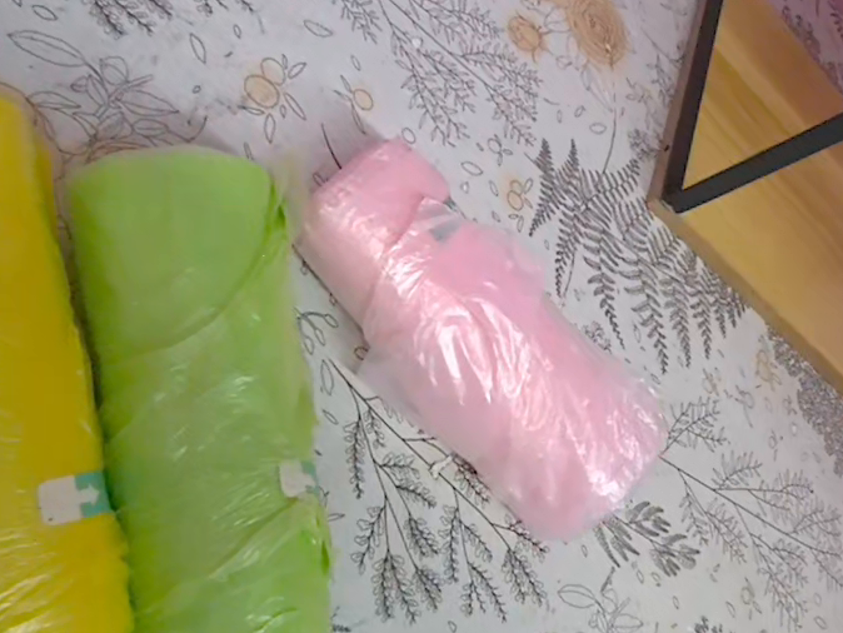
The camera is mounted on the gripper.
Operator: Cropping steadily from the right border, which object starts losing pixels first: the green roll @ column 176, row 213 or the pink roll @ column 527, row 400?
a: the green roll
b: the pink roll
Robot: b
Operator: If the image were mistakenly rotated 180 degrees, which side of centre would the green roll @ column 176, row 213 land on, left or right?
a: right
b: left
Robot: a
